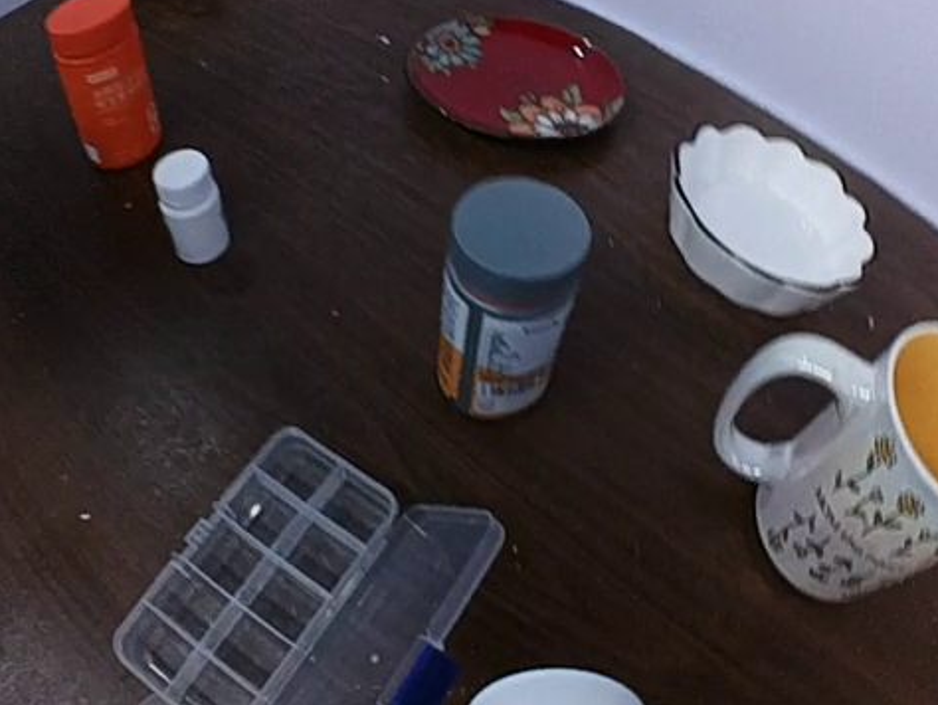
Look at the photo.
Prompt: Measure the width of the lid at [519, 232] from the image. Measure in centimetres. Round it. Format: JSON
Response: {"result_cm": 5}

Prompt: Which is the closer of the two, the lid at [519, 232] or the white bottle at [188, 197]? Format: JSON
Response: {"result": "lid"}

